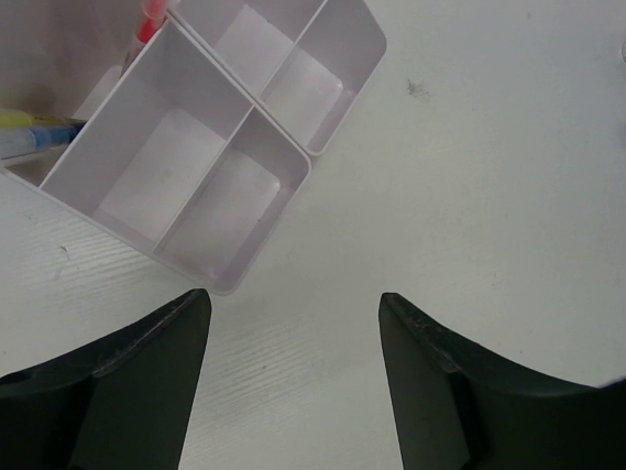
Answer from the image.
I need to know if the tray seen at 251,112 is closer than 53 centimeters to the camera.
Yep.
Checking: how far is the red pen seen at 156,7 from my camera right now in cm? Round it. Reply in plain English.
18 centimeters, roughly.
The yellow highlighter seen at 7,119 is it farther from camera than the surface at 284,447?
Nope.
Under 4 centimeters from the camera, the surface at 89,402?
Nope.
